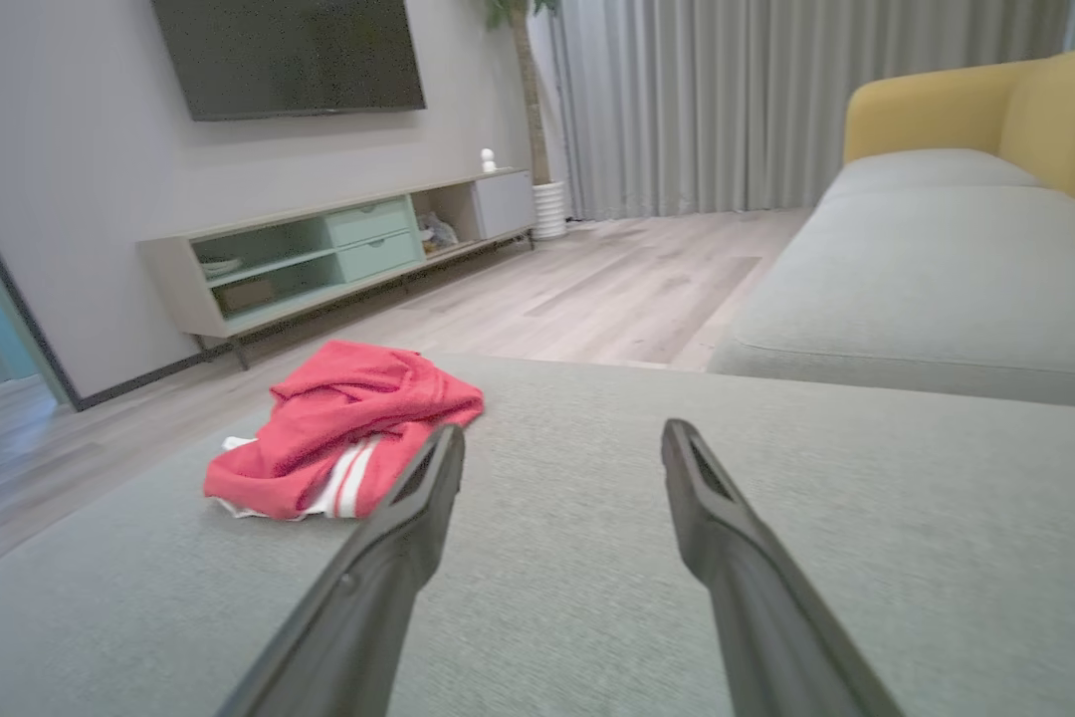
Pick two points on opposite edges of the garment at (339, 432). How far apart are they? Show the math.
Physical size ≈ 17.0 cm
Edge pixels: (252, 510), (423, 358)
Size in the image = sqrt((423 - 252)^2 + (510 - 358)^2) = 229 px
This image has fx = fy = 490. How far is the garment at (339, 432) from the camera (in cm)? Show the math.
Depth = focal length * physical size / size in the image = 490 * 17.0 / 229 = 36.4 cm
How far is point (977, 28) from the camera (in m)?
2.39
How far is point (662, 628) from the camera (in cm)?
20.7
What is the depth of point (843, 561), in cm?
21.9
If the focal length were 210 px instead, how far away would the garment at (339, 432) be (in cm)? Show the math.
Depth = focal length * physical size / size in the image = 210 * 17.0 / 229 = 15.6 cm
